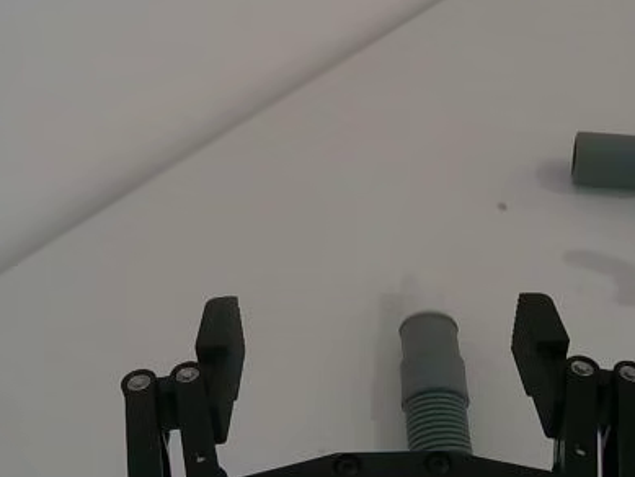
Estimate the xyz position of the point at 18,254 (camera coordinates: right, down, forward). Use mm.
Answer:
(-149, 8, 328)

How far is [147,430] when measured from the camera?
12.6 centimetres

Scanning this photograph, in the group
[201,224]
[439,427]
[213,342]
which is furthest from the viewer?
[201,224]

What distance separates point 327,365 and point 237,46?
0.703ft

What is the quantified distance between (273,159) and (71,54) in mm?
114

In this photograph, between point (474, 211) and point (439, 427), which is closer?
point (439, 427)

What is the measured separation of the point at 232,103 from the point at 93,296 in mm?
163

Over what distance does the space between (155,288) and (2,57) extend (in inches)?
4.65

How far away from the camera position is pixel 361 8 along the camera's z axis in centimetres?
46.7

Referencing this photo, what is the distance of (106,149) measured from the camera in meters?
0.345

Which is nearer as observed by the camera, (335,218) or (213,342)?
(213,342)

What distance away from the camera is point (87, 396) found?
0.834ft

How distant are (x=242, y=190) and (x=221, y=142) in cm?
4.2

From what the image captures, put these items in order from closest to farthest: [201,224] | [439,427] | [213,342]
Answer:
1. [213,342]
2. [439,427]
3. [201,224]

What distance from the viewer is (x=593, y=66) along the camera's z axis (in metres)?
0.441

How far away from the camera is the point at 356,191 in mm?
346

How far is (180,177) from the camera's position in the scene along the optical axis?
13.66 inches

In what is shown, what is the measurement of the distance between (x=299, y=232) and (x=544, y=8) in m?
0.315

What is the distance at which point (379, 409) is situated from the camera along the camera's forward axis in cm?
25.7

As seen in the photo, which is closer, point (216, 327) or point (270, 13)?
point (216, 327)

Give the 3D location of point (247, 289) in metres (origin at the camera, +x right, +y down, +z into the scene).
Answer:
(-0.032, 0.023, 0.295)

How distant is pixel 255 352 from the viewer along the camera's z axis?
0.273 meters

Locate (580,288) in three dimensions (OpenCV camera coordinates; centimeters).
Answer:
(12.7, 2.4, 30.2)
